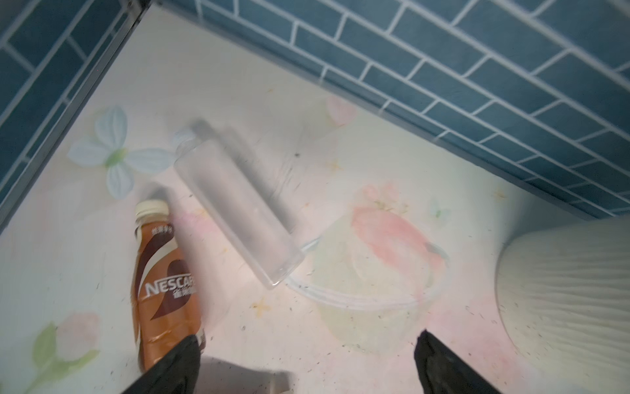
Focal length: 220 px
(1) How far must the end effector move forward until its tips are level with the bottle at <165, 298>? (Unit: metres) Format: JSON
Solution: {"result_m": 0.095}
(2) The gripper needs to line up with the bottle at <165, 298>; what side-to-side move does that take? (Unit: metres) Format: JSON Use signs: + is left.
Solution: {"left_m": 0.140}
